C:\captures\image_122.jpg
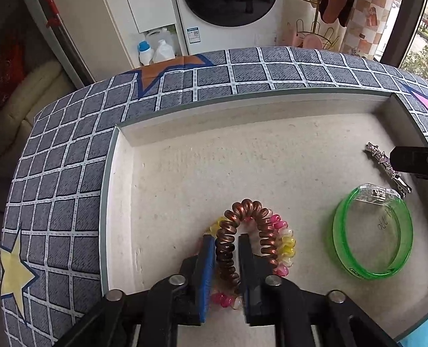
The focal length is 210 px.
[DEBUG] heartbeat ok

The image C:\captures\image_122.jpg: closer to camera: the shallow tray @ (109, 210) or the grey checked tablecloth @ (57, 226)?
shallow tray
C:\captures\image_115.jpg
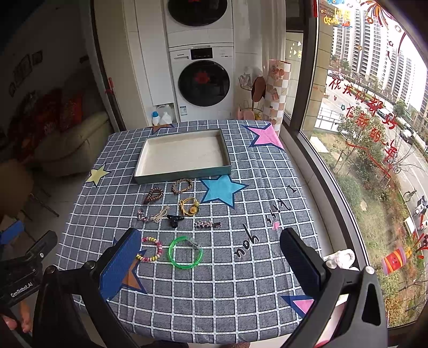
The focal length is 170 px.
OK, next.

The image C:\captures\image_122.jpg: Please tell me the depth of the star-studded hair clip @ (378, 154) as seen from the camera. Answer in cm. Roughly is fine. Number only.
15
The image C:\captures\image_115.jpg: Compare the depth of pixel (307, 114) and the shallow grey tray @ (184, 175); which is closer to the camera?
shallow grey tray @ (184, 175)
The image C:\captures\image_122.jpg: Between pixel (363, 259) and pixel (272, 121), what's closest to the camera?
pixel (363, 259)
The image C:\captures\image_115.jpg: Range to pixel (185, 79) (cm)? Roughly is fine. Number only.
134
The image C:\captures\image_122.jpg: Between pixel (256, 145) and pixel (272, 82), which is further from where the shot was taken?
pixel (272, 82)
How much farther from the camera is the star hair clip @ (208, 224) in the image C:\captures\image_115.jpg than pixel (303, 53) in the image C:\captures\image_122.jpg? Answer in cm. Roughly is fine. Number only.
15
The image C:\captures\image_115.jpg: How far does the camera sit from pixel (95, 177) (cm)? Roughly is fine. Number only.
52
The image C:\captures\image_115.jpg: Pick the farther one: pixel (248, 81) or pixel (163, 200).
pixel (248, 81)
